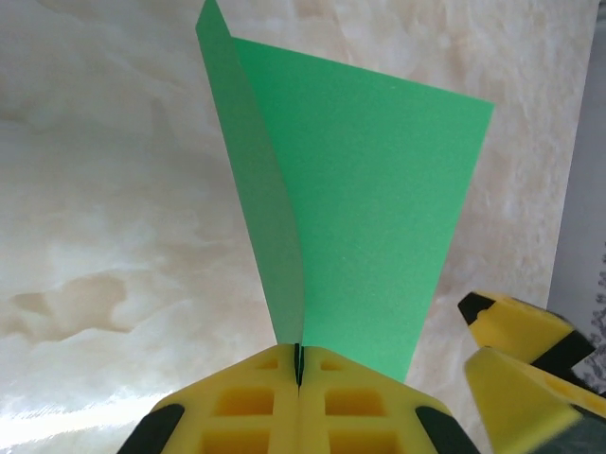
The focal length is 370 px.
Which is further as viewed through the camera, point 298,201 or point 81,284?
point 81,284

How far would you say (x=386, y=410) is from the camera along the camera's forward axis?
6.4cm

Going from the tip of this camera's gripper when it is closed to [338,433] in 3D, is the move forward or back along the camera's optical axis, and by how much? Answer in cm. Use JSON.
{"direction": "back", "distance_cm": 3.5}

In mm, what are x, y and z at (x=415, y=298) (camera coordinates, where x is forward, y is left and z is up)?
(110, -35, -20)

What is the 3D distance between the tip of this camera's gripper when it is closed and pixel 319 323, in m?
0.019

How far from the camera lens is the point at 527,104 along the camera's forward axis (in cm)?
41.0

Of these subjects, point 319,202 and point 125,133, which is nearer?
point 319,202

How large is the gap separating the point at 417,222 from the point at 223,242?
0.114 metres

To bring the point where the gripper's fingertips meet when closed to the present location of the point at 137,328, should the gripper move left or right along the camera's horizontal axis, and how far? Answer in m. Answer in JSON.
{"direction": "left", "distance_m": 0.073}

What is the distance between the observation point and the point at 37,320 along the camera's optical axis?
0.144m

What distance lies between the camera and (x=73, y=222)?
0.488 ft

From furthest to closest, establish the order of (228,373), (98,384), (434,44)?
(434,44)
(98,384)
(228,373)

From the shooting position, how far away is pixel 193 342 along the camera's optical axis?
0.188 metres

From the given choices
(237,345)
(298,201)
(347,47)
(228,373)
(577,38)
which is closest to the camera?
(228,373)

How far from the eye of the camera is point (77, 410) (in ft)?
0.515

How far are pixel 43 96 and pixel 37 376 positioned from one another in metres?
0.109

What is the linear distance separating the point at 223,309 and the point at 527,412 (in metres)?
0.140

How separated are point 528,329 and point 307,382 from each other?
212 millimetres

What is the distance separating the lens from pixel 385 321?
0.367ft

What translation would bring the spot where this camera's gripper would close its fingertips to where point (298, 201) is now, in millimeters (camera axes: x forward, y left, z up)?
(5, 0, 42)

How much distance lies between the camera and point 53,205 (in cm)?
14.4

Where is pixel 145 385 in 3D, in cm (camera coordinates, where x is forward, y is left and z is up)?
(17.5, 7.1, -7.3)

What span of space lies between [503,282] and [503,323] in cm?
21.7

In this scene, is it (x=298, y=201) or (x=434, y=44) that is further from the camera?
(x=434, y=44)

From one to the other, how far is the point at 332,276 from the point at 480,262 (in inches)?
12.85

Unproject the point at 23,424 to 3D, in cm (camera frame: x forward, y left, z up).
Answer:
(14.5, 10.8, -7.7)

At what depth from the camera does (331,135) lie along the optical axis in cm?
9.4
